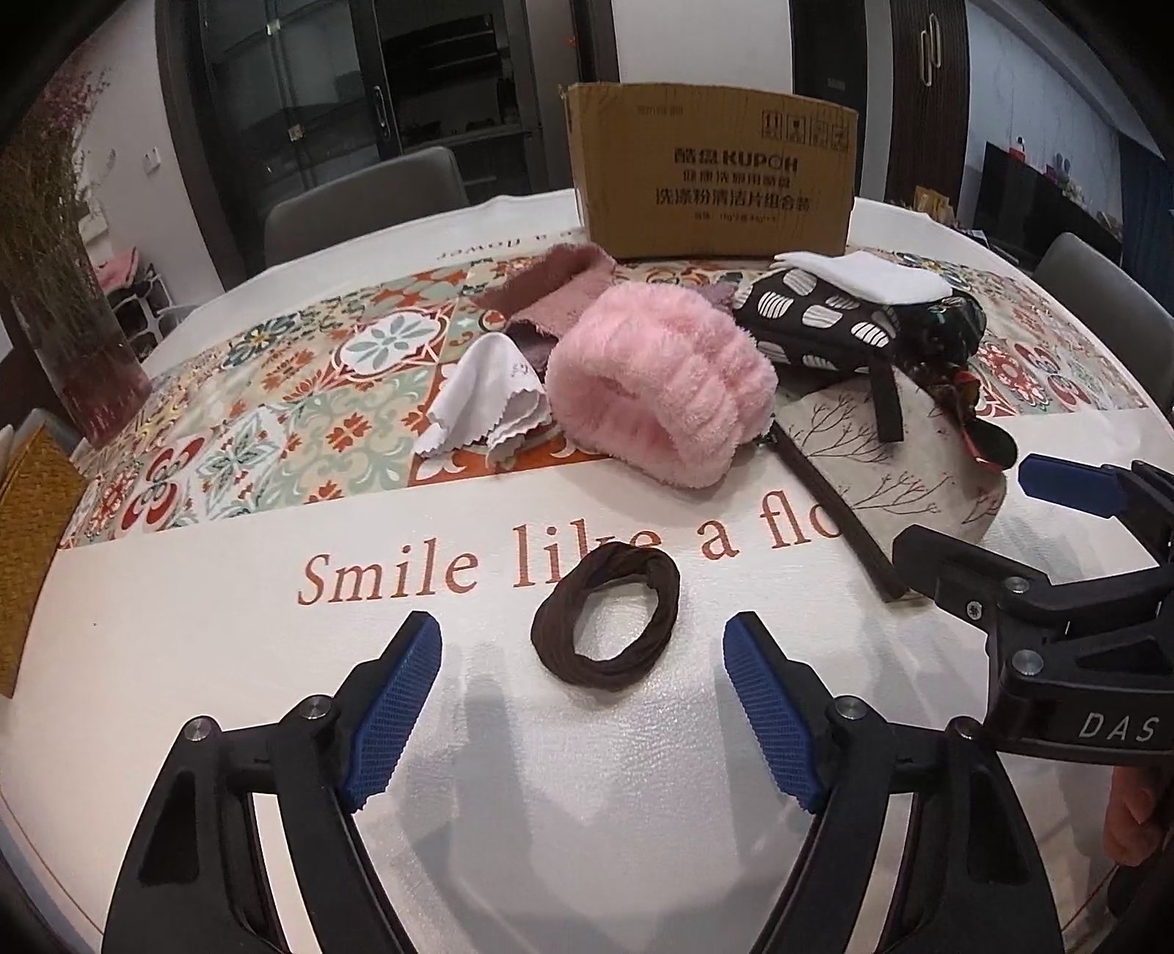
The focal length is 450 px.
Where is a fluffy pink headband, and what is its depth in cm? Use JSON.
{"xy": [660, 387], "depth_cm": 13.6}
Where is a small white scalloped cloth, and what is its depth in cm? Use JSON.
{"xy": [484, 399], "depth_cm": 19.2}
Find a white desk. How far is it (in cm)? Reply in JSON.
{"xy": [221, 660], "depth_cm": 13.6}
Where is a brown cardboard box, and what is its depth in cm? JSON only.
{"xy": [712, 183], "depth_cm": 27.0}
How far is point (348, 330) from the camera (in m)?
0.311
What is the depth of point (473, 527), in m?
0.170
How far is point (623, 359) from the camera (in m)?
0.137
